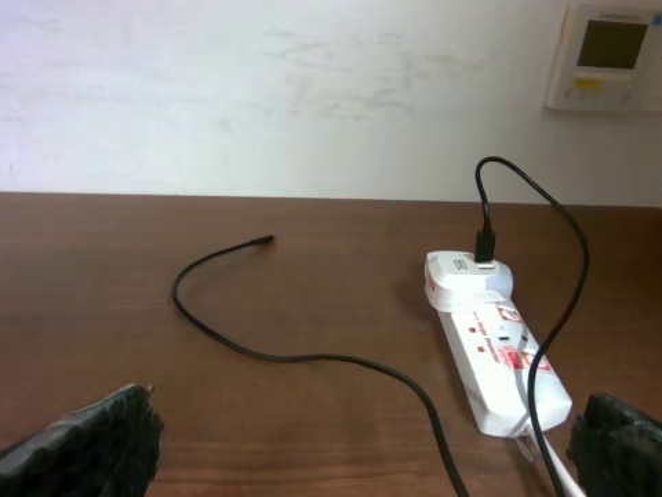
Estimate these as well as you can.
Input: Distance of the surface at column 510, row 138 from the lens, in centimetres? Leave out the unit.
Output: 59.3
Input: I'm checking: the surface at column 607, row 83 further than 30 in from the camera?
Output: Nope
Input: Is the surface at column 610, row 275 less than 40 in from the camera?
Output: Yep
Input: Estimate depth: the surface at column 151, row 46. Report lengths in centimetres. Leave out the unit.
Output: 52.5
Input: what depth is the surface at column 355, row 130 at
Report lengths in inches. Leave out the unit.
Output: 22.9
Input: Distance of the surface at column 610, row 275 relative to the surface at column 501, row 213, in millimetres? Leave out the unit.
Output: 173
